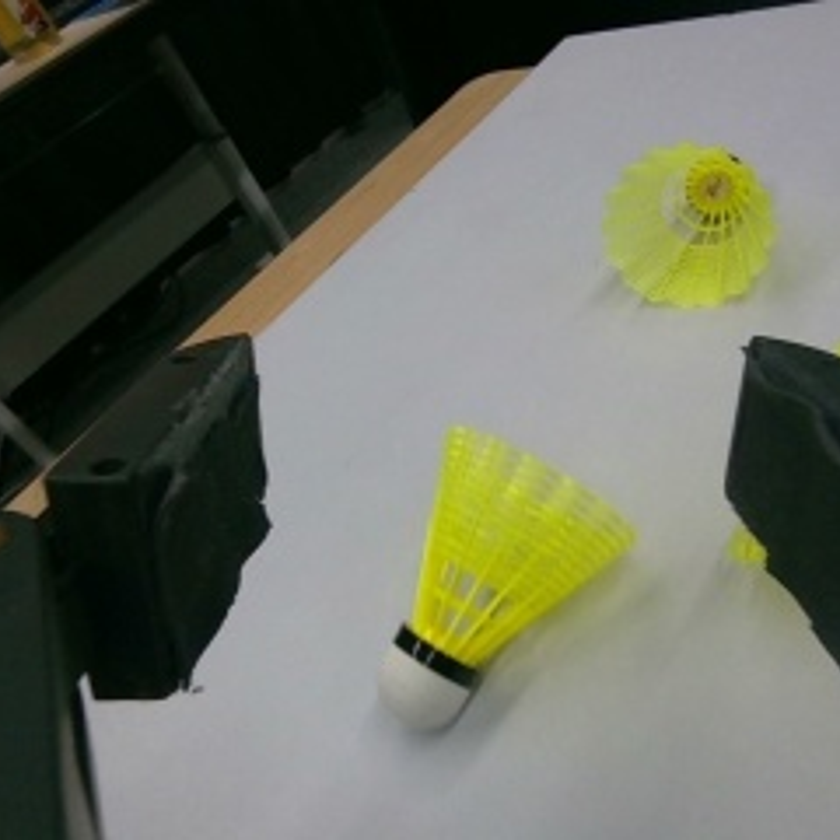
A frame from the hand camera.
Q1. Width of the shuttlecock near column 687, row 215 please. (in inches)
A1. 2.5

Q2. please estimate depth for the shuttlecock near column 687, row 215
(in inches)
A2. 12.6

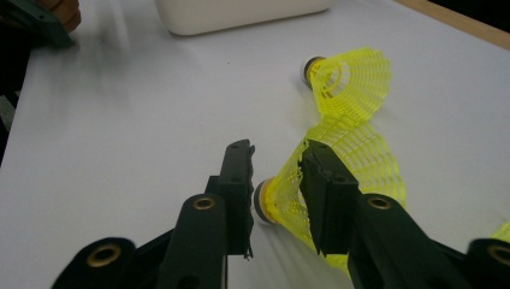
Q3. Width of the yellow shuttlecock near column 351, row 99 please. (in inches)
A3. 2.4

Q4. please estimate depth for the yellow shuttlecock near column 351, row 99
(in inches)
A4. 9.0

